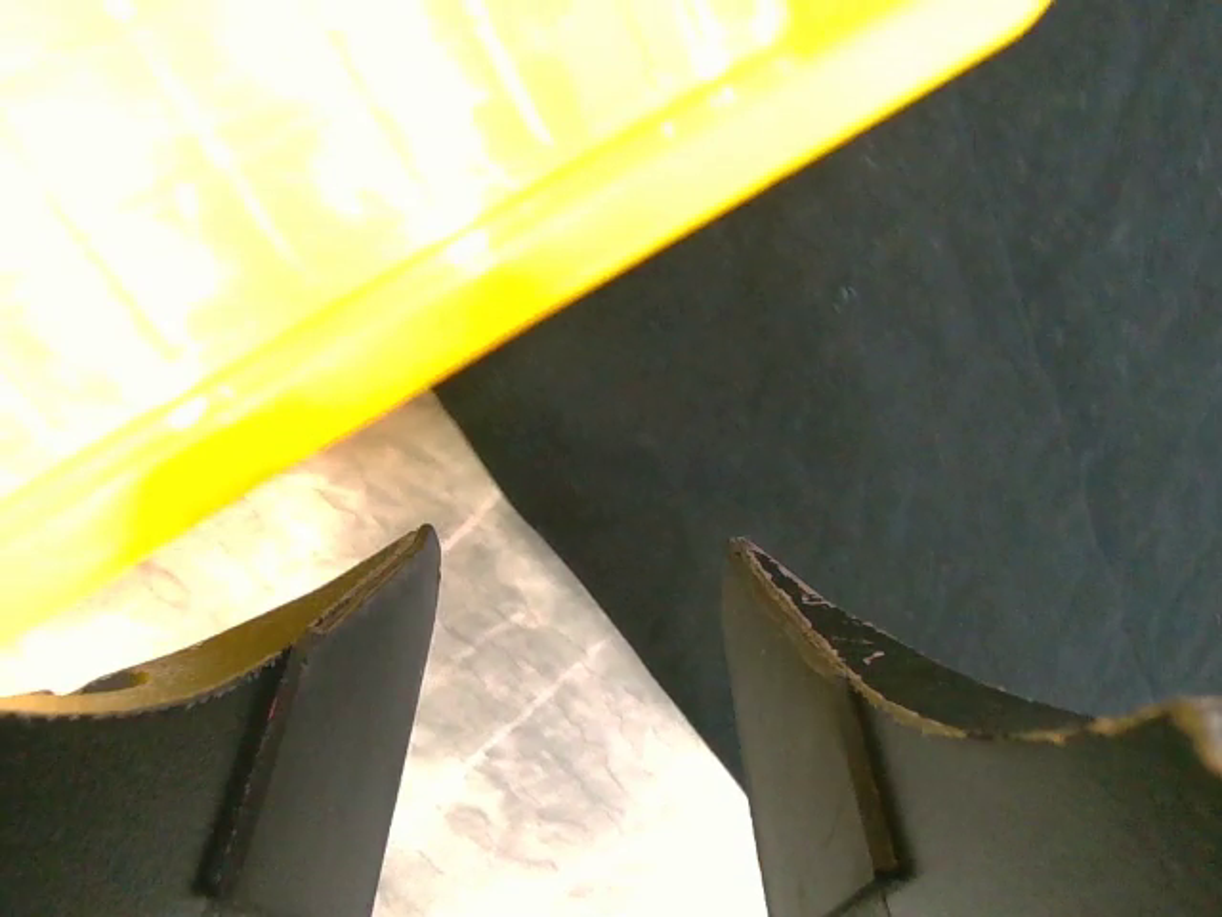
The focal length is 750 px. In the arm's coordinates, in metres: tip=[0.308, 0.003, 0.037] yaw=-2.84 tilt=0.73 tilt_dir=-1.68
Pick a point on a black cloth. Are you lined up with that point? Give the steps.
Black cloth: at (927, 373)
Spot straight below the gripper: (548, 519)
Gap right in the image ≈ 0.101 m
Gap up in the image ≈ 0.030 m
Image right, in the arm's axes = (cos(yaw), sin(yaw)) = (cos(-2.84), sin(-2.84)) = (-0.955, -0.297)
Image up, in the arm's axes = (-sin(yaw), cos(yaw)) = (0.297, -0.955)
Move = gap right · image right + gap up · image up = 0.101 · (-0.955, -0.297) + 0.030 · (0.297, -0.955) = (-0.088, -0.059) m
Target = tip + move = (0.308, 0.003) + (-0.088, -0.059) = (0.220, -0.056) m
Distance to move = √((-0.088)² + (-0.059)²) = 0.106 m
Lined up (within 0.02 m)? 0.106 ≥ 0.02, so no
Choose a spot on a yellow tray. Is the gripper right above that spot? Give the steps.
Yellow tray: at (281, 209)
Spot straight below the gripper: (548, 519)
Gap right in the image ≈ -0.052 m
Gap up in the image ≈ 0.065 m
Image right, in the arm's axes = (cos(yaw), sin(yaw)) = (cos(-2.84), sin(-2.84)) = (-0.955, -0.297)
Image up, in the arm's axes = (-sin(yaw), cos(yaw)) = (0.297, -0.955)
Move = gap right · image right + gap up · image up = -0.052 · (-0.955, -0.297) + 0.065 · (0.297, -0.955) = (0.069, -0.047) m
Target = tip + move = (0.308, 0.003) + (0.069, -0.047) = (0.377, -0.044) m
Distance to move = √(0.069² + (-0.047)²) = 0.083 m
Lined up (within 0.02 m)? 0.083 ≥ 0.02, so no
